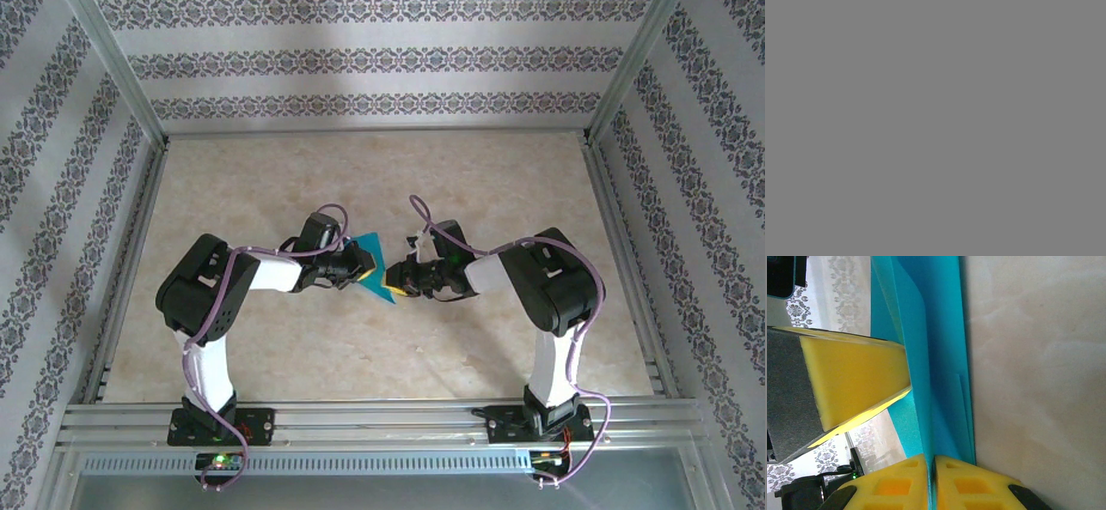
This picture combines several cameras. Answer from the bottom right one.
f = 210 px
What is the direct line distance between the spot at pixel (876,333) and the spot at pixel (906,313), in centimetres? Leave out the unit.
6
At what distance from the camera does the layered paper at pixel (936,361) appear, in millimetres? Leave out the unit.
90
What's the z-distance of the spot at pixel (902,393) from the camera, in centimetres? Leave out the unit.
9
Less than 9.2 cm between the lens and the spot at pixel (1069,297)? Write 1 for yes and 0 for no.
1
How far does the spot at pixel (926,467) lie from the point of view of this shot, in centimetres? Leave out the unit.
8
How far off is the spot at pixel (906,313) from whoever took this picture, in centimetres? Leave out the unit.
9
